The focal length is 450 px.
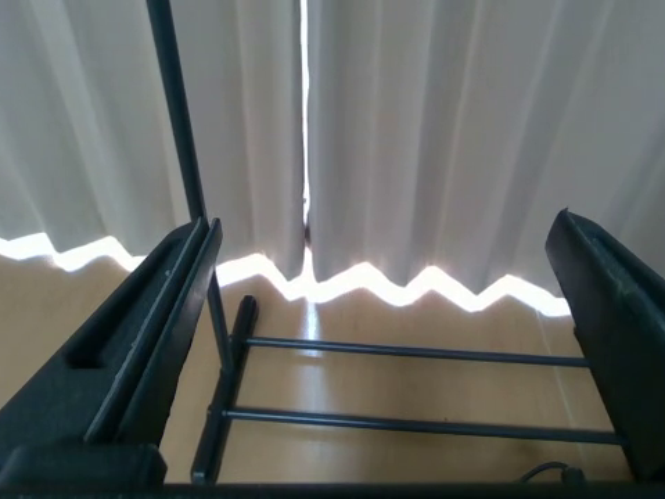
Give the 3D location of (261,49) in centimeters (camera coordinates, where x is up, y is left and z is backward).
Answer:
(33.0, 11.6, -73.8)

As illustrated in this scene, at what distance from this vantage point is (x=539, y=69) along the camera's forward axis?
0.682 meters

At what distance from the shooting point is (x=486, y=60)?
70.7 centimetres

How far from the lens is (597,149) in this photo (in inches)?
30.36

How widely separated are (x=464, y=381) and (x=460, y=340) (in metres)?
0.107

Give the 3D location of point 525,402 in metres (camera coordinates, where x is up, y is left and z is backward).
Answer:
(-0.288, -0.365, -0.831)

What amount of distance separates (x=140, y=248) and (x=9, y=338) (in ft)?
1.019

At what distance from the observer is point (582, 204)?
0.842 meters

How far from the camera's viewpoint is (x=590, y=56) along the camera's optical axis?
68.4 centimetres

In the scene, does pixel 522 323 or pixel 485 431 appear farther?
pixel 522 323

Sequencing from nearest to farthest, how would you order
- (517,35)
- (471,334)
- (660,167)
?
1. (517,35)
2. (660,167)
3. (471,334)

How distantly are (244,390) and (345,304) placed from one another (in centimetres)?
29.4

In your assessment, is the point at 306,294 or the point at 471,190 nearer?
the point at 471,190

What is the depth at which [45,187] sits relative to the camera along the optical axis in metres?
0.976

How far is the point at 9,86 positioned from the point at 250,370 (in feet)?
2.253

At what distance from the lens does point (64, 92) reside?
83.8 cm

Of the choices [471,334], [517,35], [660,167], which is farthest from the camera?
[471,334]

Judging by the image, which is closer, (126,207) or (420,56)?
(420,56)

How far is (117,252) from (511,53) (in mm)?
949

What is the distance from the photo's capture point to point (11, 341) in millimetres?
925

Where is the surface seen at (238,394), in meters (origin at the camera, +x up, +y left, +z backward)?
(-0.268, 0.173, -0.841)

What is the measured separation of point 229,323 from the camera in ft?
3.147

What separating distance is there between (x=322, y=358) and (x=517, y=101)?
590 mm
